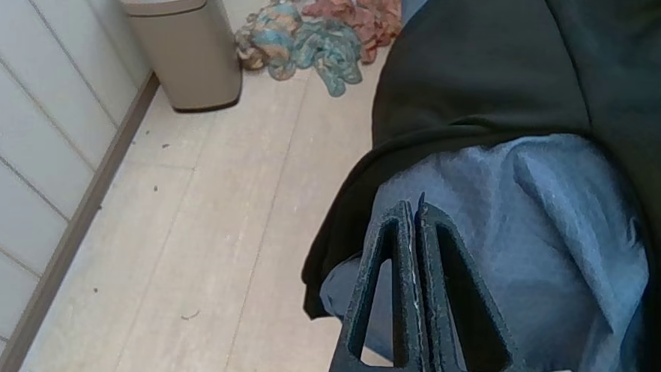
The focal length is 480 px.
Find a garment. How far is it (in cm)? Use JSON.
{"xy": [527, 193], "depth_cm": 33.4}
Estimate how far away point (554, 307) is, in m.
0.322
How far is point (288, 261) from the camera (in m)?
0.983
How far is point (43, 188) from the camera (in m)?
0.930
